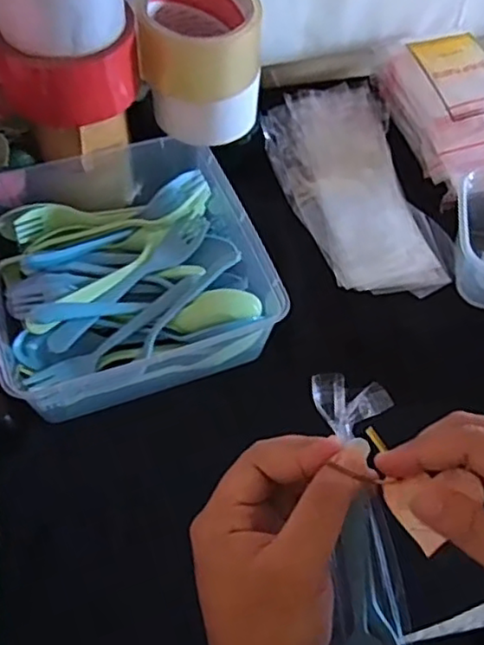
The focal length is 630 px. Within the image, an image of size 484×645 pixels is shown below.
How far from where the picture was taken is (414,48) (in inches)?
24.43

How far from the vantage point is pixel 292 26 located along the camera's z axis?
2.051ft

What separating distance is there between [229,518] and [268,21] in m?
0.492

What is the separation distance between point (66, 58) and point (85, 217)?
0.120 metres

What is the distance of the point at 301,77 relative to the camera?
2.266ft

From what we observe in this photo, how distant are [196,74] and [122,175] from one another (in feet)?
0.352

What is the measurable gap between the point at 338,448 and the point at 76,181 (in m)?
0.349

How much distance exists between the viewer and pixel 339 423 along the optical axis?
302 mm

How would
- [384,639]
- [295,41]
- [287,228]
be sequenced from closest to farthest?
[384,639]
[287,228]
[295,41]

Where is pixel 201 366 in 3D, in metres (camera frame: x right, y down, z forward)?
(-0.030, 0.033, 0.471)

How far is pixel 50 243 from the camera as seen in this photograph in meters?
0.517

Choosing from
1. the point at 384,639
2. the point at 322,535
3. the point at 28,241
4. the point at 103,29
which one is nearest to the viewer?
the point at 322,535

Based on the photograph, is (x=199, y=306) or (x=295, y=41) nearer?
(x=199, y=306)

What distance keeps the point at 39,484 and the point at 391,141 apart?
446 mm

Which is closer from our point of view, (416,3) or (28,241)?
(28,241)

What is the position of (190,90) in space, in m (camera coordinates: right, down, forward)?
(-0.041, -0.184, 0.521)

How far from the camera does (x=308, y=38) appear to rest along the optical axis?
2.099 ft

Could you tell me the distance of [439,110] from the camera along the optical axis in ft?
1.917

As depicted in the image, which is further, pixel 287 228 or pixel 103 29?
pixel 287 228

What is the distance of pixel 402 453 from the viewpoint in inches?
11.60

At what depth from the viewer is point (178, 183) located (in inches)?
19.83

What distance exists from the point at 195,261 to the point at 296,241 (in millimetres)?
100

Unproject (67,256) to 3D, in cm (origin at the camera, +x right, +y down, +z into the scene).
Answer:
(-13.3, -4.9, 48.8)
